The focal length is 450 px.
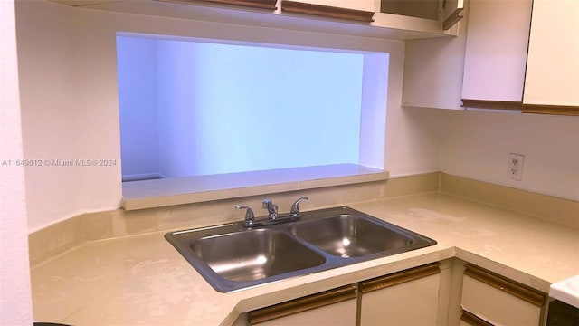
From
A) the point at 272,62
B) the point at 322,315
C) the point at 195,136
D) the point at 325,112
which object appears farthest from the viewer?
the point at 195,136

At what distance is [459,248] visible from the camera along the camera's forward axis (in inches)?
60.2

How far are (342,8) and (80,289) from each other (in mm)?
1148

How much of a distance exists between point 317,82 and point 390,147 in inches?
29.5

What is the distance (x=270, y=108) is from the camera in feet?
10.7

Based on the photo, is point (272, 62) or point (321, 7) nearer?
point (321, 7)

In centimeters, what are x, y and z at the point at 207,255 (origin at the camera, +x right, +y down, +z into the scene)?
(-29, 33, 159)

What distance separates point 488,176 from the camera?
2.10 meters

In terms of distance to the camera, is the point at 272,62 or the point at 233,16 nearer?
the point at 233,16

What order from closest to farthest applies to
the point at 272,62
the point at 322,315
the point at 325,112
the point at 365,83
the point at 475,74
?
the point at 322,315 → the point at 475,74 → the point at 365,83 → the point at 325,112 → the point at 272,62

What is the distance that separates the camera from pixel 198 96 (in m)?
4.44

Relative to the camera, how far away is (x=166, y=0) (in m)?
1.22

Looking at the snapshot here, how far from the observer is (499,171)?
204 centimetres

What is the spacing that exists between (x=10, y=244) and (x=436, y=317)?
1500 millimetres

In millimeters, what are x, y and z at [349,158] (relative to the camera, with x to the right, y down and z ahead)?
(335, -28, 2486)

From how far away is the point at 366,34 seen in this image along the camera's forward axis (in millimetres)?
1878

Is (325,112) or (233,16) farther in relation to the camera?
(325,112)

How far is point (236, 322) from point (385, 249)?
2.58 feet

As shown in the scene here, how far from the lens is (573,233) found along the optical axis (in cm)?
171

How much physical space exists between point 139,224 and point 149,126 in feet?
15.0

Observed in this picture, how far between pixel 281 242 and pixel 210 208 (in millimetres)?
298

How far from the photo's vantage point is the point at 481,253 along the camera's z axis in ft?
4.83

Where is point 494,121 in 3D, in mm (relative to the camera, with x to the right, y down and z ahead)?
(939, -189, 2045)
